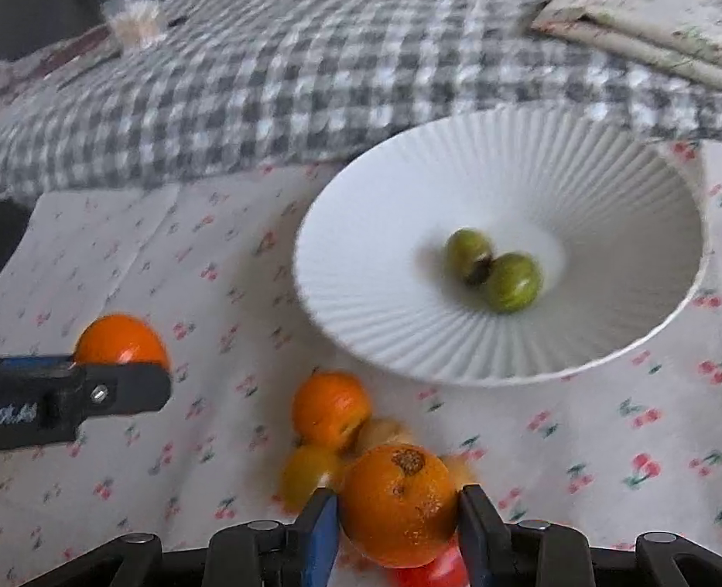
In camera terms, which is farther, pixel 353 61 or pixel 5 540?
pixel 353 61

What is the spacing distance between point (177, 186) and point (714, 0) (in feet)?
1.645

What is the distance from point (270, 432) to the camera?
0.278m

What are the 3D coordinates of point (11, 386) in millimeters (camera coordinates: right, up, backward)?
(-90, -21, -127)

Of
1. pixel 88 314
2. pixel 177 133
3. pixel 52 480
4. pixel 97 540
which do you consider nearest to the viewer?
pixel 97 540

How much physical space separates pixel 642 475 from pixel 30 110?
2.512 ft

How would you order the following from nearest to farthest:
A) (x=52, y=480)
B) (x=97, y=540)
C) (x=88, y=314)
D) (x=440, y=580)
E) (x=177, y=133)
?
(x=440, y=580) → (x=97, y=540) → (x=52, y=480) → (x=88, y=314) → (x=177, y=133)

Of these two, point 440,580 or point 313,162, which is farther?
point 313,162

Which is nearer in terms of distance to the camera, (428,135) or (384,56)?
(428,135)

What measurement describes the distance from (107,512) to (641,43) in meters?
0.451

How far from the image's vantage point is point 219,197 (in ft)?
1.475

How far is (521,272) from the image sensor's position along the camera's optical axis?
27.2cm

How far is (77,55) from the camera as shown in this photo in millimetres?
854

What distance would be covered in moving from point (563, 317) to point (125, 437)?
246 mm

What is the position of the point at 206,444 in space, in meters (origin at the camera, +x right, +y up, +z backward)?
(-0.080, -0.076, -0.281)

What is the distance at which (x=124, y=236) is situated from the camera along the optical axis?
45.5 cm

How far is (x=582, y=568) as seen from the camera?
2.89 inches

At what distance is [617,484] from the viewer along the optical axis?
212 millimetres

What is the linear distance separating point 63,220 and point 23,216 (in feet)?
0.307

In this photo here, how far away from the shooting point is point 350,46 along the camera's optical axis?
441 millimetres

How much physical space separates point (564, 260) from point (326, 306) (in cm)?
13.1

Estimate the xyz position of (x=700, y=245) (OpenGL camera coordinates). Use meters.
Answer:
(0.158, 0.027, -0.237)

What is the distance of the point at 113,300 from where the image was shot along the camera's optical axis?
396 mm
